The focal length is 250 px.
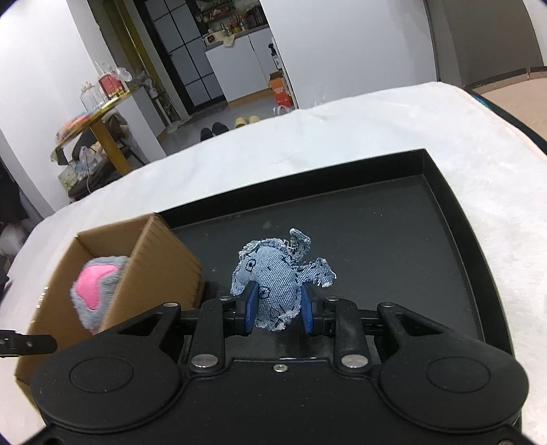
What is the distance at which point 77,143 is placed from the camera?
130.5 cm

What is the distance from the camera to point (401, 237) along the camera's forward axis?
0.22 m

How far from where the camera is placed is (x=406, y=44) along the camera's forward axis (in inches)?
41.89

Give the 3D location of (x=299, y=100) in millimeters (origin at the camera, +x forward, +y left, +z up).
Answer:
(1386, -116, 736)

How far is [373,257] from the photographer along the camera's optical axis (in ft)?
0.70

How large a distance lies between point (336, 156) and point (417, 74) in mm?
1377

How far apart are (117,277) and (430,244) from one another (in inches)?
11.42

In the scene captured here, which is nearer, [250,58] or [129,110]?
[129,110]

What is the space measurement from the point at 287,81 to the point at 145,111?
6.532 ft

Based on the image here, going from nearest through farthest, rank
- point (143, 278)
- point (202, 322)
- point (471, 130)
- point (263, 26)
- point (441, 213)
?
point (202, 322) < point (143, 278) < point (441, 213) < point (471, 130) < point (263, 26)

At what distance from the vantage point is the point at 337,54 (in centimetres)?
117.7

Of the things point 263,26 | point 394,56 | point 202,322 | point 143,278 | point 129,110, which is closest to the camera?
point 202,322

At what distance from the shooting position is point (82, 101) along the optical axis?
953 mm

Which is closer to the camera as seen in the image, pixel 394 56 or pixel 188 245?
pixel 188 245

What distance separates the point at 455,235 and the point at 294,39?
1.39 meters

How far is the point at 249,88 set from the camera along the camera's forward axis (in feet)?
7.96

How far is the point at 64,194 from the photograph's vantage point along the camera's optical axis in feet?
4.17

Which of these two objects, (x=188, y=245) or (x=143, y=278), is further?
(x=188, y=245)

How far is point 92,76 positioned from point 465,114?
1999 mm

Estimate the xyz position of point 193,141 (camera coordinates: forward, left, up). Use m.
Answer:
(2.168, 0.795, 0.763)

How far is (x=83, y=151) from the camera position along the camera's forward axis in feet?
4.15

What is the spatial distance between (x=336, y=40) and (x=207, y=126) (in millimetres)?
1651

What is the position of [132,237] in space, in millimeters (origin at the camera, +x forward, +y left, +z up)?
(227, 149, -13)
